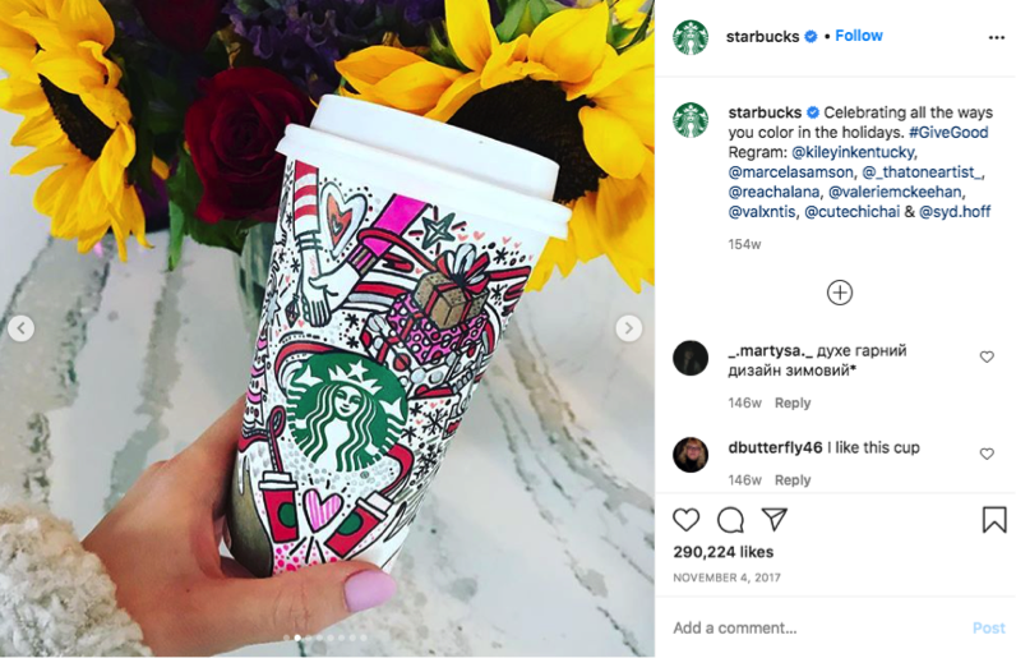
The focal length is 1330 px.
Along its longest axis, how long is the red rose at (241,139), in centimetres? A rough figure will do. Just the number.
6

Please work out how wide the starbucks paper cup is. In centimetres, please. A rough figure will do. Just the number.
8

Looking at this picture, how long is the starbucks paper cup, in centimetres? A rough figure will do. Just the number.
16

